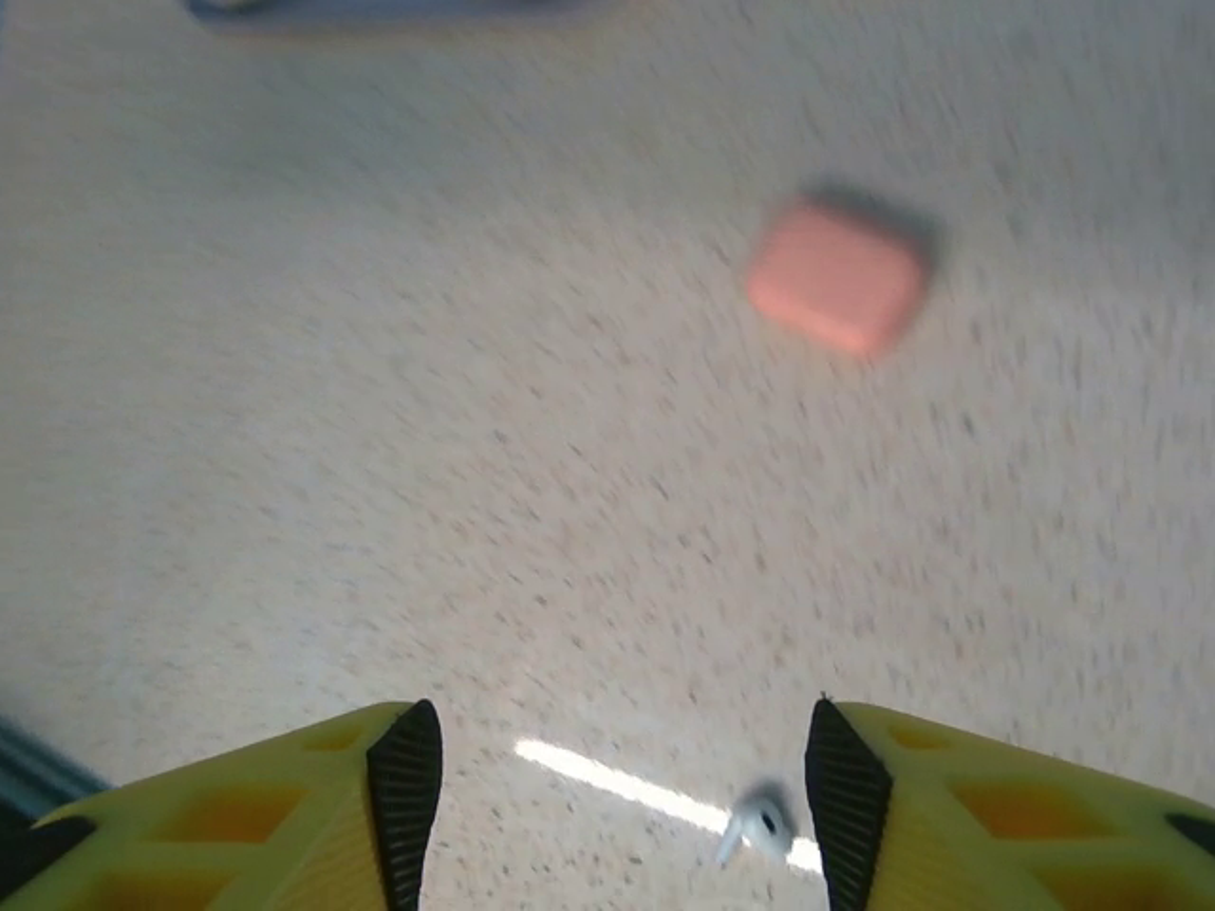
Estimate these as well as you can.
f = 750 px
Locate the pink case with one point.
(838, 276)
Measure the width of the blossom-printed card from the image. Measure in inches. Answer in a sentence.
This image doesn't seem to have a blossom-printed card in it.
